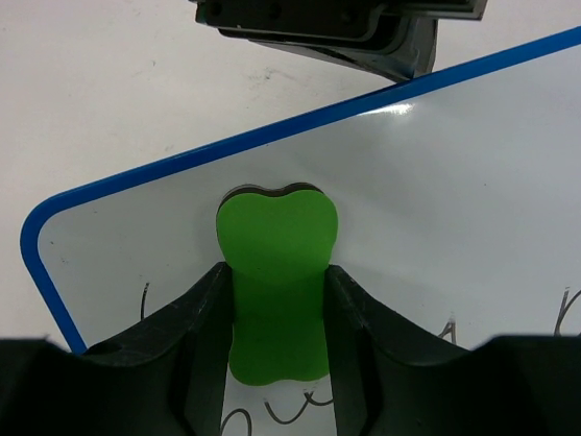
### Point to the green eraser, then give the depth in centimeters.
column 276, row 227, 13.5 cm

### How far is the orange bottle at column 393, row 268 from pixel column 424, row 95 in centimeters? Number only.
Can't see any orange bottle

